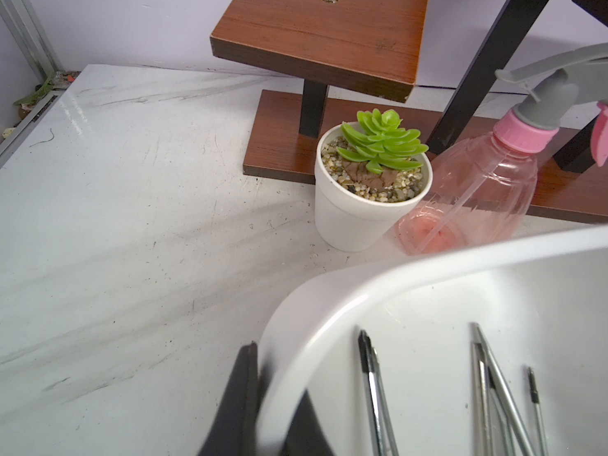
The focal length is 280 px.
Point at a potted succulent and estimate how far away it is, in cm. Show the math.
Position in the image: (373, 173)
Edge pixels: (325, 134), (400, 217)
Size in the image = √((400 − 325)² + (217 − 134)²) = 112 px
Actual size ≈ 9.0 cm
Distance = focal length × actual size / size in the image = 280 × 9.0 / 112 = 22.5 cm
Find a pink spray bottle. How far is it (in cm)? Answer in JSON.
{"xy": [472, 210], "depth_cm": 22.7}
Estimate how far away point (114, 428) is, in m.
0.190
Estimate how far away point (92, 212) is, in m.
0.294
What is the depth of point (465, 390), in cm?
14.8
